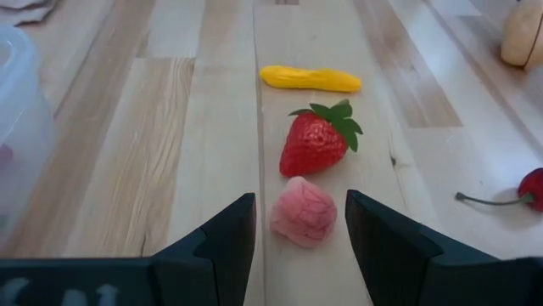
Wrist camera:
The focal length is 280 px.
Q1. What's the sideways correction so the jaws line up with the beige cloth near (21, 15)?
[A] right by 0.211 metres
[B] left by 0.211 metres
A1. B

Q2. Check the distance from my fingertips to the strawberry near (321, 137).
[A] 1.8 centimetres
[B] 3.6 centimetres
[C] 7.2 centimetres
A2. B

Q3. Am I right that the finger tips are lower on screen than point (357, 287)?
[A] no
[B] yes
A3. A

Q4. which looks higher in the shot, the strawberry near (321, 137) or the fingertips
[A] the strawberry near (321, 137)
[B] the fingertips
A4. A

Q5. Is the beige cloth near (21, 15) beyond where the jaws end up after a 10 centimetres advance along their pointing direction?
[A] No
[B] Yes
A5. B

